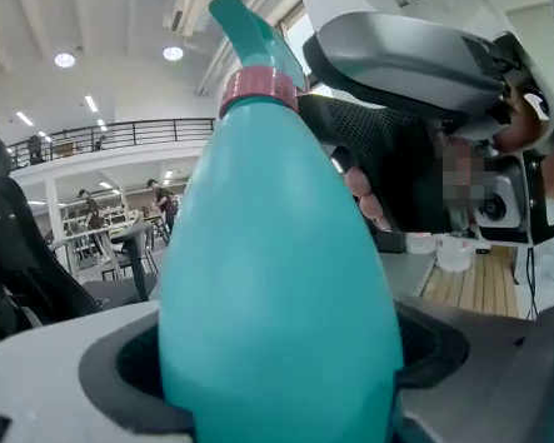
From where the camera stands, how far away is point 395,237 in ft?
5.341

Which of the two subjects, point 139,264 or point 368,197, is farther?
point 139,264

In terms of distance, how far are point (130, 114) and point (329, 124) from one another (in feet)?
21.880

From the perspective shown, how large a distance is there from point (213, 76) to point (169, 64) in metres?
1.512

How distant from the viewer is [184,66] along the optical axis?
4540 mm

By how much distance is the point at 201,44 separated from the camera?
3775 millimetres

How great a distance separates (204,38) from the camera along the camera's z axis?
11.811 ft

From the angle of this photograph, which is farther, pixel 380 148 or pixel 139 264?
pixel 139 264

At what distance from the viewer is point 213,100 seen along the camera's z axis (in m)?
5.595

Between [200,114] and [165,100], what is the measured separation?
1.213m

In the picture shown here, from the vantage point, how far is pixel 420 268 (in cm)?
126.4

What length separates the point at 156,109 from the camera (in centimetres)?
460.3

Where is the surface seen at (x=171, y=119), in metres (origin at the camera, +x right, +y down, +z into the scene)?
(-3.280, -3.096, 4.938)

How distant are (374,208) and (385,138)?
45mm

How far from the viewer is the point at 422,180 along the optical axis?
0.097 m

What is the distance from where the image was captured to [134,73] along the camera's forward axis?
3.838 metres

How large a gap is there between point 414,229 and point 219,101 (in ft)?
22.405

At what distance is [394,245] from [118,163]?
6412 mm

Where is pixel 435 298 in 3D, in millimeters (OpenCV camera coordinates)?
(1062, 542, 1007)

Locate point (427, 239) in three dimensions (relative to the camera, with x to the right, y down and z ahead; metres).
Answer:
(1.302, 0.180, 1.383)
